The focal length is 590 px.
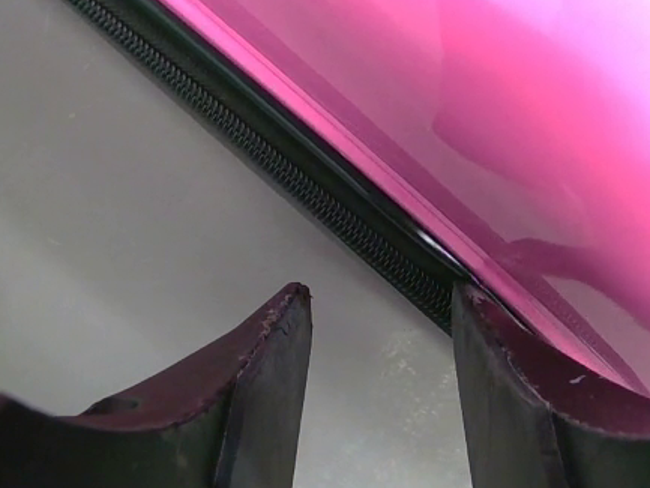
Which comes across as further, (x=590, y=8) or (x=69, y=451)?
(x=590, y=8)

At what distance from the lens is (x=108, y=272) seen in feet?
0.876

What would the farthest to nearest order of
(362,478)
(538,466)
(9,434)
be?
1. (362,478)
2. (538,466)
3. (9,434)

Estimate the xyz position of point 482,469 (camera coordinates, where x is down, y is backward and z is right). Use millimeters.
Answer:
(43, -110, 30)

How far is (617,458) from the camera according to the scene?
0.151 ft

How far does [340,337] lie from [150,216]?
0.100m

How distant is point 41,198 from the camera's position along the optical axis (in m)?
0.270

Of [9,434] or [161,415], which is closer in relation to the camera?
[9,434]

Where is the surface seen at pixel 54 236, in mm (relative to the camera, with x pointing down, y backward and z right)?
(-4, -268, -118)

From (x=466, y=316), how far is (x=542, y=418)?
6.2 centimetres

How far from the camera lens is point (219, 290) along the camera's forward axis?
0.875ft

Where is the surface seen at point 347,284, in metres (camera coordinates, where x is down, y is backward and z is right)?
(0.018, -0.267, 0.011)

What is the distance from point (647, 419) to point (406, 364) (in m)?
0.203

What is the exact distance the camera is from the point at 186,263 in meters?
0.268

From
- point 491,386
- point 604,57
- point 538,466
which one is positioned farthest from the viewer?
point 604,57

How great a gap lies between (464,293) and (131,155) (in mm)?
189

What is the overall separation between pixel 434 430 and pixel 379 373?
36 mm

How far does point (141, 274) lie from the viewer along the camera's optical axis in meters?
0.267

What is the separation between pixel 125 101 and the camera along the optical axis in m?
0.274

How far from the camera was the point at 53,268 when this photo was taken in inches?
10.51

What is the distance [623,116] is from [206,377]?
0.471 feet

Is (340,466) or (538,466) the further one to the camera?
(340,466)

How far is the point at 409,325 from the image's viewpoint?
0.873 feet
